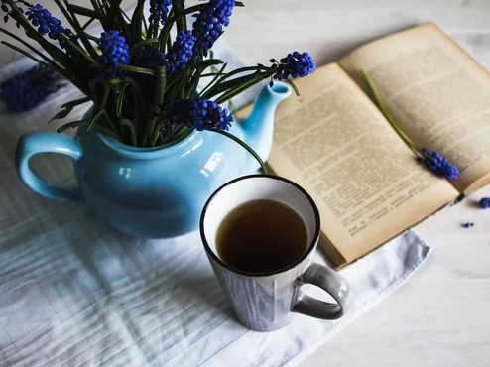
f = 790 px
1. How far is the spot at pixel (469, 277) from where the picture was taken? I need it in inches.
Roughly 26.0 inches
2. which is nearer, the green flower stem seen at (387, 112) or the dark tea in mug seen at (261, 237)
The dark tea in mug
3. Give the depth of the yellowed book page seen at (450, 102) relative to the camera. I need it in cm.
Roughly 74.5 centimetres
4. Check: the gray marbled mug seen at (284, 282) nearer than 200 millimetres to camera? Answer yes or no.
No
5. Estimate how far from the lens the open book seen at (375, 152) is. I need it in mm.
Roughly 707 millimetres
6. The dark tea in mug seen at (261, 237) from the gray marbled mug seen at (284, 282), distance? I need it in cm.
Roughly 5.6 centimetres
